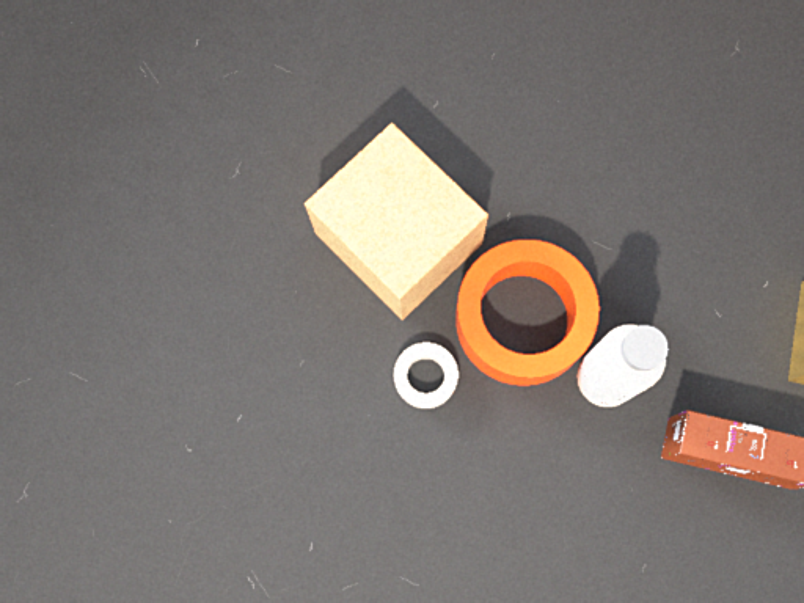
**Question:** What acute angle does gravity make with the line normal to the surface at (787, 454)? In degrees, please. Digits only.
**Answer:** 0

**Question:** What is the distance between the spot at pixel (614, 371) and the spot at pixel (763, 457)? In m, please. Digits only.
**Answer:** 0.142

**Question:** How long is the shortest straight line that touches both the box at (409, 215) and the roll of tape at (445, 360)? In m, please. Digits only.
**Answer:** 0.027

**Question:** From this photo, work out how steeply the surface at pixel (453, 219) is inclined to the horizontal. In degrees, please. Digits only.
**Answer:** 0

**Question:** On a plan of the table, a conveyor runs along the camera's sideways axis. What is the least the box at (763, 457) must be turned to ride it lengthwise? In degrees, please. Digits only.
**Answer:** 14

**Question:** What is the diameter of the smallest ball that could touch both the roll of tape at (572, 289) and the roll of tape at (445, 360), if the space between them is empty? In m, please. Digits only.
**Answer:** 0.013

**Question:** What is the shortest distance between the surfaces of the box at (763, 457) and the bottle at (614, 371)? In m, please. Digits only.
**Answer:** 0.035

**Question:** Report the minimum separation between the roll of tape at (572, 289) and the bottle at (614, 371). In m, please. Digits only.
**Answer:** 0.005

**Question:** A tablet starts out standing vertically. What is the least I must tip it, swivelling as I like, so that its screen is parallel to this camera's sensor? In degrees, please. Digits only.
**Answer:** 78

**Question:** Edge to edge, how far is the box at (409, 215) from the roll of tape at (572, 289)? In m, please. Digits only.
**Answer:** 0.014

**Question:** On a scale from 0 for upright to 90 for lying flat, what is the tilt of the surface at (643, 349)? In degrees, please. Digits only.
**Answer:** 90

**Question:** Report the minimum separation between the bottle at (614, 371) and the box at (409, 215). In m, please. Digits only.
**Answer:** 0.129

